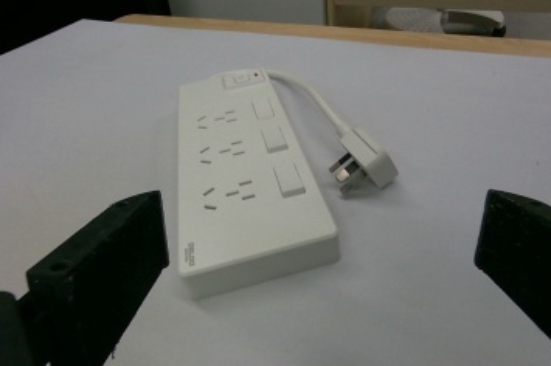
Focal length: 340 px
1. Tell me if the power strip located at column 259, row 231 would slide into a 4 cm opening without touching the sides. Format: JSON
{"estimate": false}
